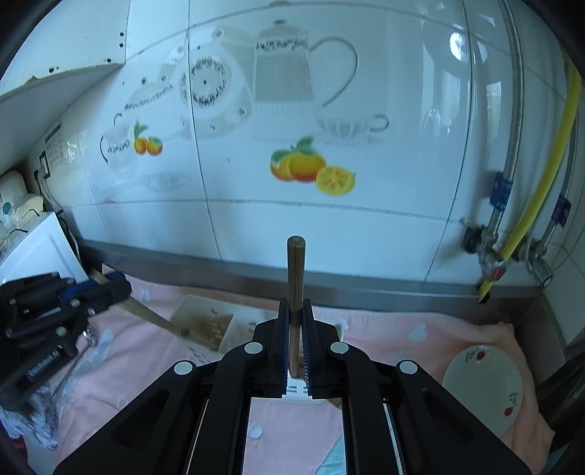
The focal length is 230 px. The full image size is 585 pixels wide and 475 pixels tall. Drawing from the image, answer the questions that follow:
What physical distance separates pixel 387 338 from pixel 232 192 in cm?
32.9

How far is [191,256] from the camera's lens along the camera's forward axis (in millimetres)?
371

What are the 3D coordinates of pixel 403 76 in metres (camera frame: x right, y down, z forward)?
(0.111, -0.173, 0.156)

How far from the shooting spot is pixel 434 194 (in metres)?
0.227

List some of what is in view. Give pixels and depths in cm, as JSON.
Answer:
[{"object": "upright brown wooden stick", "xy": [295, 292], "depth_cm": 10.3}]

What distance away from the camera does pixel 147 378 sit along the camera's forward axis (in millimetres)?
279

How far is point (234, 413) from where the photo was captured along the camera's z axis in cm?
4.8

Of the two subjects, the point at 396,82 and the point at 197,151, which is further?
the point at 197,151

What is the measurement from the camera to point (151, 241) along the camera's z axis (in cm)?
37.5

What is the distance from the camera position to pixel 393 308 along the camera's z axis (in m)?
0.311

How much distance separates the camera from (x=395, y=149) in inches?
8.26

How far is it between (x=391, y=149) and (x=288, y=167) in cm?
11.8

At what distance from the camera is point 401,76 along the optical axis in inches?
6.15

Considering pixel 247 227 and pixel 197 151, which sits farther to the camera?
pixel 247 227

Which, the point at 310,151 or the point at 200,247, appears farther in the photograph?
the point at 200,247

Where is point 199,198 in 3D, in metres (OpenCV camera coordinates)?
(-0.133, -0.072, 0.297)

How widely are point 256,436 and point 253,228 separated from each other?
300 mm

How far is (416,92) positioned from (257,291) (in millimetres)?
346
